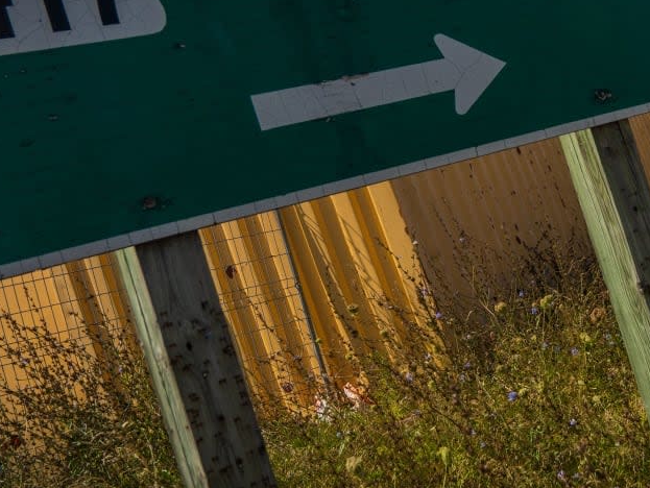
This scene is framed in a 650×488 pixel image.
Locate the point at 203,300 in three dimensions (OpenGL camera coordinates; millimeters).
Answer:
(-263, -123, -2055)

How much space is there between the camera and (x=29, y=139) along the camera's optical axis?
1929 mm

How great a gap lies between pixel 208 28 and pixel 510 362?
3533 millimetres

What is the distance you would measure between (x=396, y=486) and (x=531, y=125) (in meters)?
1.87

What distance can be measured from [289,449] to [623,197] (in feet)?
8.63

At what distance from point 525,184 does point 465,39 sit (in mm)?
7024

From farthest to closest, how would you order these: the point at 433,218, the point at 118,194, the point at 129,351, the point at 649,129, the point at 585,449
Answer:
the point at 649,129 → the point at 433,218 → the point at 129,351 → the point at 585,449 → the point at 118,194

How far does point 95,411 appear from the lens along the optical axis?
17.1 ft

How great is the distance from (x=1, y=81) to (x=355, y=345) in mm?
5670

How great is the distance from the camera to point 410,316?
7.15m

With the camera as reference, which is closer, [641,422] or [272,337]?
[641,422]

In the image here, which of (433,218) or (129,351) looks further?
(433,218)

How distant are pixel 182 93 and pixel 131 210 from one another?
0.29 metres

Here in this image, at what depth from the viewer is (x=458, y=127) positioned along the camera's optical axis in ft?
7.86

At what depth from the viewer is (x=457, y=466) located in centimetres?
404

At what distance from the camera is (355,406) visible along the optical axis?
5421 mm

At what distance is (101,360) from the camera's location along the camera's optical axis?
17.6 ft

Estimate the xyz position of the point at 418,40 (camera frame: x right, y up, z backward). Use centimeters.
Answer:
(24, 53, -237)

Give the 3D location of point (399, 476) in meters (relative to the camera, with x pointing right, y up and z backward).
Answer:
(0.32, -0.98, -4.00)

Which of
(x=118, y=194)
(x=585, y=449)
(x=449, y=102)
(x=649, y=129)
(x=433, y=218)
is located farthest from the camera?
(x=649, y=129)

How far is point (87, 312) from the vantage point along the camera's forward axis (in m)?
9.16

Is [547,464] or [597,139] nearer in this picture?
[597,139]

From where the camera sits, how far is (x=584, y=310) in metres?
5.74
